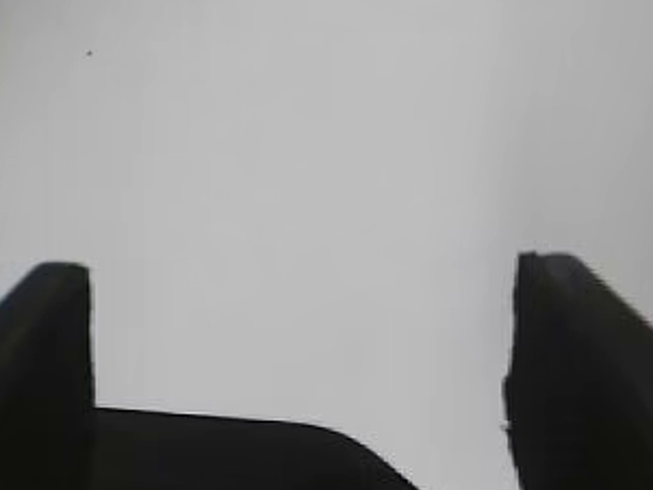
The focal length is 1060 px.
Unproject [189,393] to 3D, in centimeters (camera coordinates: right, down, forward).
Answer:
(-4.5, 4.8, 35.6)

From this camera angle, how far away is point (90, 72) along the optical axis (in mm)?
383

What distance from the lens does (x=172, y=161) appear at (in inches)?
14.48

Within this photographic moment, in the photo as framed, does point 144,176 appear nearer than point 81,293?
No

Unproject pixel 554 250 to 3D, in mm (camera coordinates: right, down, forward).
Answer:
(68, 1, 322)

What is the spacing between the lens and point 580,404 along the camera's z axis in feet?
0.32

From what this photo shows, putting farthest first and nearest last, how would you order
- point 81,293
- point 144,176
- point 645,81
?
point 144,176, point 645,81, point 81,293

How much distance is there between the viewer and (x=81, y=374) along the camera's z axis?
0.386ft

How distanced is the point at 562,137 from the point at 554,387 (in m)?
0.23

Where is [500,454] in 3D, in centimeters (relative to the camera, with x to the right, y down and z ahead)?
(5.0, 6.0, 32.1)

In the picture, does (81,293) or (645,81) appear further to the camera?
(645,81)

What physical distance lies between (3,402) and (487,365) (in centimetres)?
24.6

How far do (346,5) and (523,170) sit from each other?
0.08 m

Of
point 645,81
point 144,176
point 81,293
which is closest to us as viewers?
point 81,293

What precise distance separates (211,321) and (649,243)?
0.14m

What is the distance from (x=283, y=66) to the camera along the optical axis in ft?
1.18

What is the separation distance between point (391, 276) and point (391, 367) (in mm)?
28

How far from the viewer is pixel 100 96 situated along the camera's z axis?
0.38 m

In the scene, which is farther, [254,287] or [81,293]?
[254,287]

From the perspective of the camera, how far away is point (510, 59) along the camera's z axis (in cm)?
33.4

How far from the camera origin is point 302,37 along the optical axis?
0.36 meters

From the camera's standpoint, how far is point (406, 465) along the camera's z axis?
0.33 m
